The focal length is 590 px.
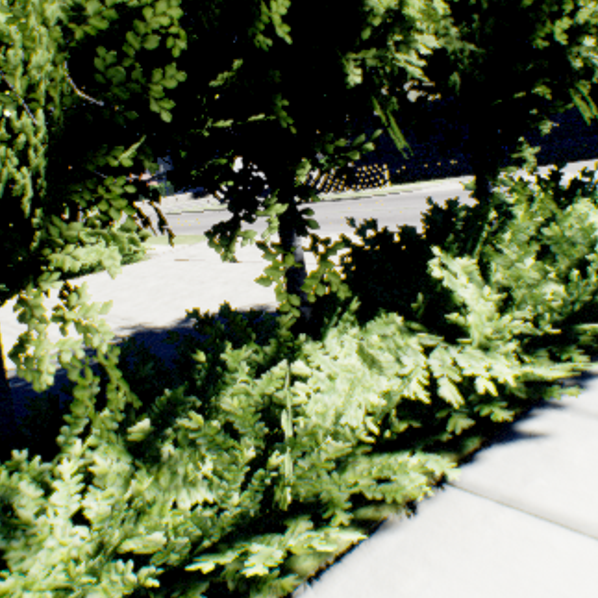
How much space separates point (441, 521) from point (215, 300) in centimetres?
713

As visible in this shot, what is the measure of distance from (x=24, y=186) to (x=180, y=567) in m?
2.27

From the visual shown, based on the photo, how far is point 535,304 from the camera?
4883 mm

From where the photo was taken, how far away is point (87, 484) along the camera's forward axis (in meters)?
2.99

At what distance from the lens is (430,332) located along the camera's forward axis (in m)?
4.70

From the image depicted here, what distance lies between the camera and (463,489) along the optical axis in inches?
147

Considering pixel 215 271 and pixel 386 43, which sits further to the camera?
pixel 215 271

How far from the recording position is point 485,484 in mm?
3757

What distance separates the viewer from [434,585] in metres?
3.04

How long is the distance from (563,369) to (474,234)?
4.25ft

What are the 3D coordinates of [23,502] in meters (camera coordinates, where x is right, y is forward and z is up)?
(-1.18, 2.62, -0.83)

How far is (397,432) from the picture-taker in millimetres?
4262

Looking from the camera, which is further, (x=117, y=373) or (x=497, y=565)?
(x=497, y=565)

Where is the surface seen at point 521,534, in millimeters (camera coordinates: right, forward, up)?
(1080, 3303, -1115)

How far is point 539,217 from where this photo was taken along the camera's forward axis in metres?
5.09

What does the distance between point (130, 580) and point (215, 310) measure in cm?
694

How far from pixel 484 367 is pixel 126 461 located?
268cm

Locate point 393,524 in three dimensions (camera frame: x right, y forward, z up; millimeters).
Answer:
(483, 3504, -1160)

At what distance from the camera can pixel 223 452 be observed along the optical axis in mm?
3089

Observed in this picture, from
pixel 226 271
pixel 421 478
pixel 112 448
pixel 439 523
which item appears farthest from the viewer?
pixel 226 271

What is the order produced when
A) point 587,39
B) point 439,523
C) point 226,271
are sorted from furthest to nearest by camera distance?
point 226,271 > point 587,39 > point 439,523

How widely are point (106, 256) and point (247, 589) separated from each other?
187cm

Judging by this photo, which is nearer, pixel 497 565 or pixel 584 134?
pixel 497 565
